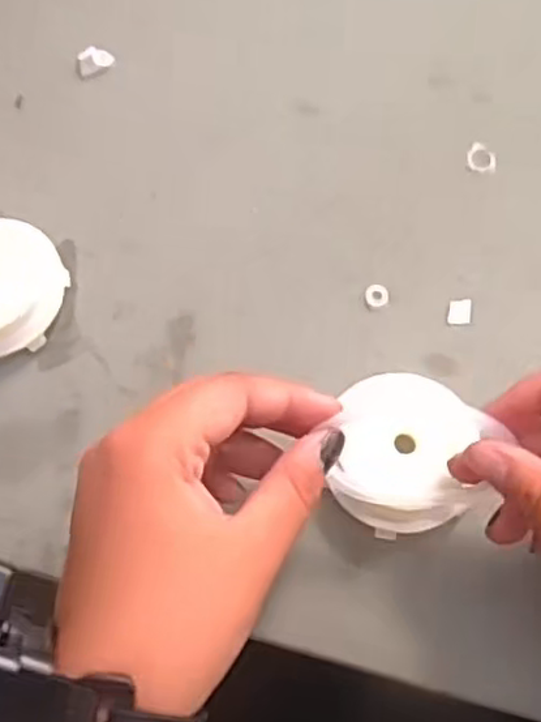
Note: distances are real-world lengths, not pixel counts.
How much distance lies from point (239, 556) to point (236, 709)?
0.238 m

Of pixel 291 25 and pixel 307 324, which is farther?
pixel 291 25

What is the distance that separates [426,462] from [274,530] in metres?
0.075

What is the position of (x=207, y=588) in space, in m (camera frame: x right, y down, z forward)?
(-0.017, 0.063, 0.232)

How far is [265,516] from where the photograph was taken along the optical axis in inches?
9.68

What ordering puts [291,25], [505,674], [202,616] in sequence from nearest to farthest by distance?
[202,616] → [505,674] → [291,25]

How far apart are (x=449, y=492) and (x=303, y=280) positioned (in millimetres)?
106

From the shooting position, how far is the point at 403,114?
1.190 ft

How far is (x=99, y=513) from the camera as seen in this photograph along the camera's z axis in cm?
23.4

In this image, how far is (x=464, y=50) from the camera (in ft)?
1.221

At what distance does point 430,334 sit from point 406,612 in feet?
0.351

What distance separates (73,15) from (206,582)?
279mm

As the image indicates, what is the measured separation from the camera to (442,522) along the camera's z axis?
30.2 centimetres

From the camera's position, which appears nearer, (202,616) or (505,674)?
(202,616)

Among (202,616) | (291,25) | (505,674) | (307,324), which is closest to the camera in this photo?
(202,616)

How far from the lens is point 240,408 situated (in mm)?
251

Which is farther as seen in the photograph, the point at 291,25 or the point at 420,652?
the point at 291,25

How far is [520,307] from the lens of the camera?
335mm

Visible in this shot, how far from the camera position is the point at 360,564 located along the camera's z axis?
0.304 meters

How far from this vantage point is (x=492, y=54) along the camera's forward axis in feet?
1.222

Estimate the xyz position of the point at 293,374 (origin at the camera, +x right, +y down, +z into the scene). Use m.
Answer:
(0.009, 0.005, 0.331)

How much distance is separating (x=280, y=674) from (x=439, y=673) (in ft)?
0.580

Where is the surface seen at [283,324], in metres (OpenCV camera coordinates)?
(0.005, -0.015, 0.337)
